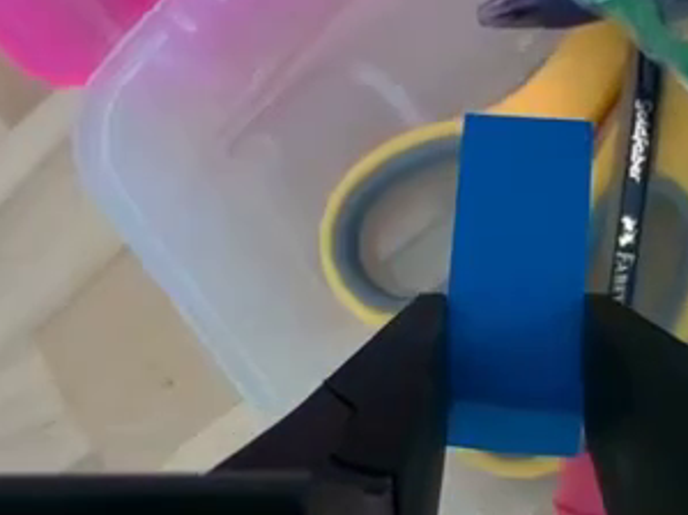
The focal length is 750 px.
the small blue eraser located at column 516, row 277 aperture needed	0.02 m
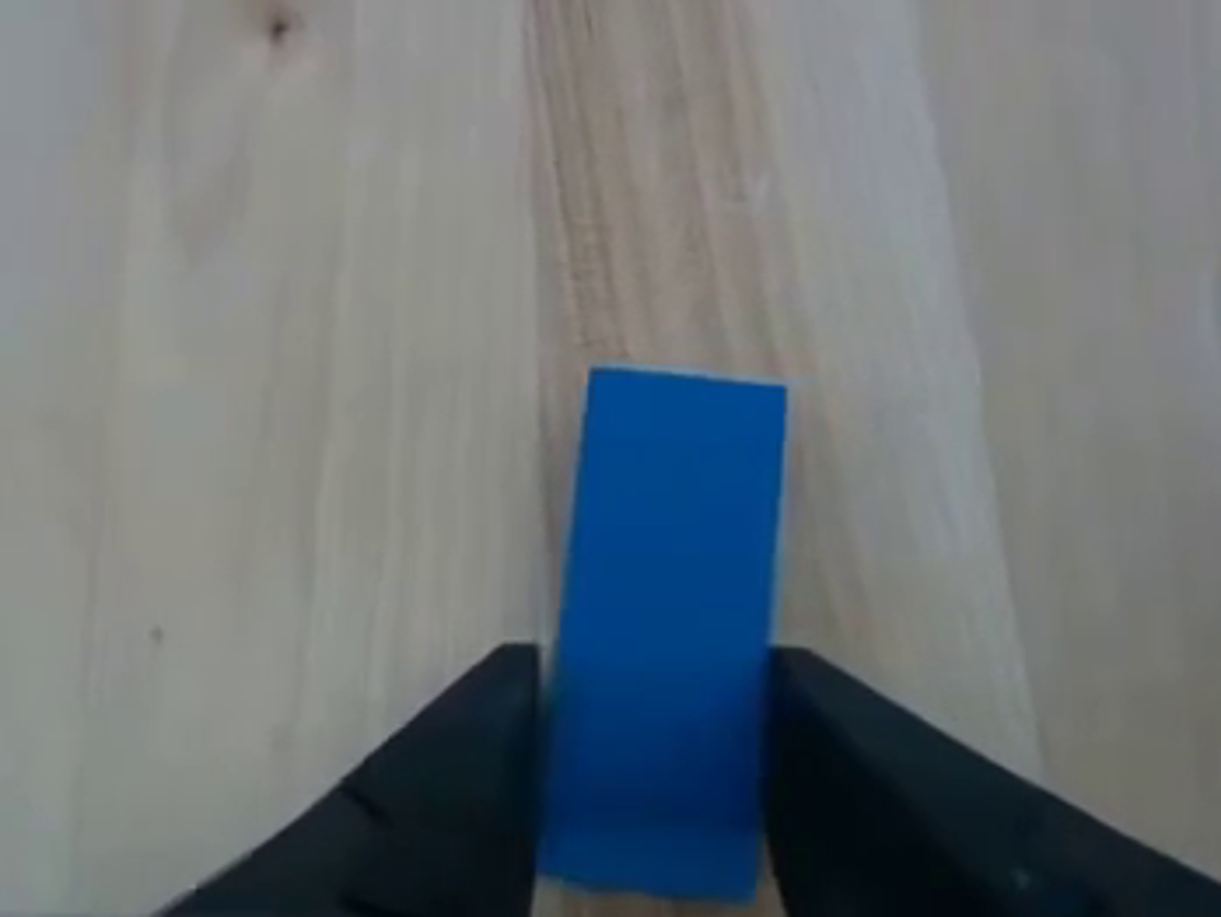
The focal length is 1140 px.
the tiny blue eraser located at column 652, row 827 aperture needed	0.02 m
